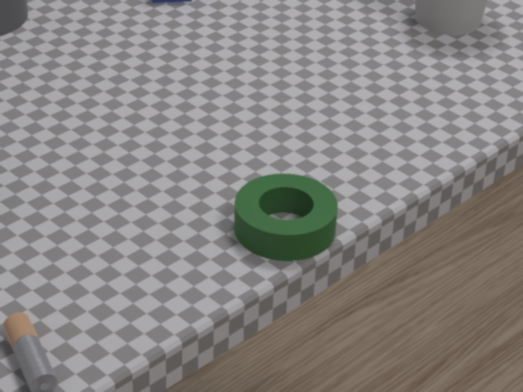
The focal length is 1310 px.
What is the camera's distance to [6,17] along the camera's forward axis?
36.96 inches

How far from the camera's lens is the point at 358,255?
781 millimetres

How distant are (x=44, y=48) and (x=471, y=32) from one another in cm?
31.1

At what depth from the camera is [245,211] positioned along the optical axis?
0.75 m

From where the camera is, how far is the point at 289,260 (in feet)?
2.45

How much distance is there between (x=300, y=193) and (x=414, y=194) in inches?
3.04

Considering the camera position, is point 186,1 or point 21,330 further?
point 186,1

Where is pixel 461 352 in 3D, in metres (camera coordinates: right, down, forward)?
(0.293, 0.229, 1.922)

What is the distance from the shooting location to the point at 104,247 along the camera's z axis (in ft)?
2.47

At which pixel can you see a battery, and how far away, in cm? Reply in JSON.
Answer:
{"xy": [29, 353], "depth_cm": 65.9}

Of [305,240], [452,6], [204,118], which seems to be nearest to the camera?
[305,240]

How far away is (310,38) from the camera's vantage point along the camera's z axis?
3.132ft

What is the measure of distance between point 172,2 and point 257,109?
16.0 cm

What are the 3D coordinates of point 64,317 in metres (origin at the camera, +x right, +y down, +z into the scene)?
(-0.106, 0.065, 0.703)

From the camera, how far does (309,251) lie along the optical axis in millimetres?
746

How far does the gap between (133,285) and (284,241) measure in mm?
88

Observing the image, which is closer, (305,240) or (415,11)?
(305,240)

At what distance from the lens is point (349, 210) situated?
788 mm
